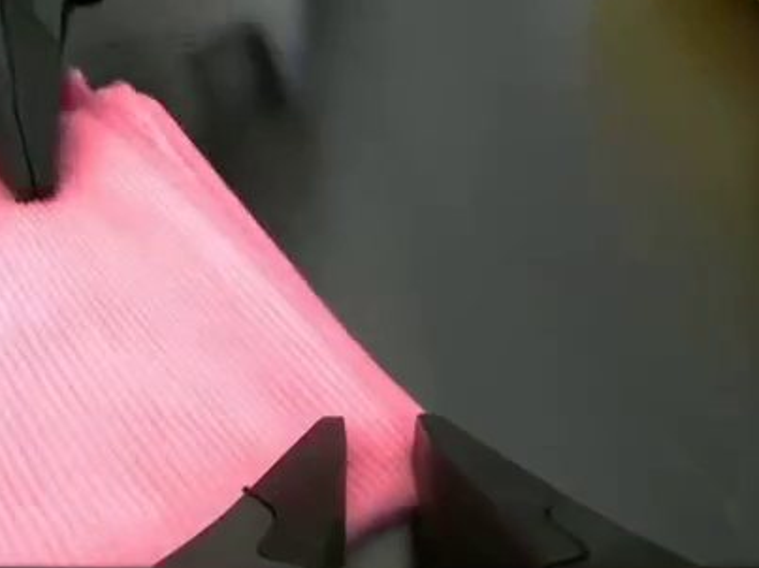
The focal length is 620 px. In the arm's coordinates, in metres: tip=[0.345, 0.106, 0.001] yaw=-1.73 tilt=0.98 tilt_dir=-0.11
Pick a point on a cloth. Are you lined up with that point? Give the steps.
Cloth: pixel (21, 377)
Going straight down, the gripper lands at: (378, 464)
Error right in the picture ≈ -0.074 m
Error up in the picture ≈ 0.020 m
Picture right, in the arm's axes = (cos(yaw), sin(yaw)) = (cos(-1.73), sin(-1.73)) = (-0.159, -0.987)
Picture up, in the arm's axes = (-sin(yaw), cos(yaw)) = (0.987, -0.159)
Move = error right · picture right + error up · picture up = -0.074 · (-0.159, -0.987) + 0.020 · (0.987, -0.159) = (0.032, 0.070) m
Target = tip + move = (0.345, 0.106) + (0.032, 0.070) = (0.377, 0.176) m
Length of the move = √(0.032² + 0.070²) = 0.077 m
Lined up (within 0.02 m)? 0.077 ≥ 0.02, so no
